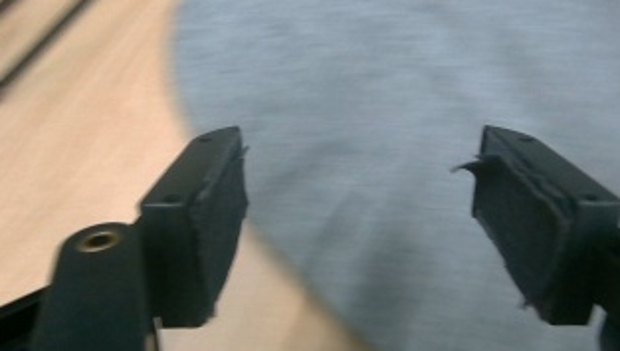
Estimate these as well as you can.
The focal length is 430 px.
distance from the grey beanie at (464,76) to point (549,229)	4in
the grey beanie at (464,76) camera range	7in
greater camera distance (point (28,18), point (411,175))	point (28,18)
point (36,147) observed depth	7in
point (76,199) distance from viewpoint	6in
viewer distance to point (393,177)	6in
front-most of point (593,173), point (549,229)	point (549,229)
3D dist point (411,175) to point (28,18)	7in
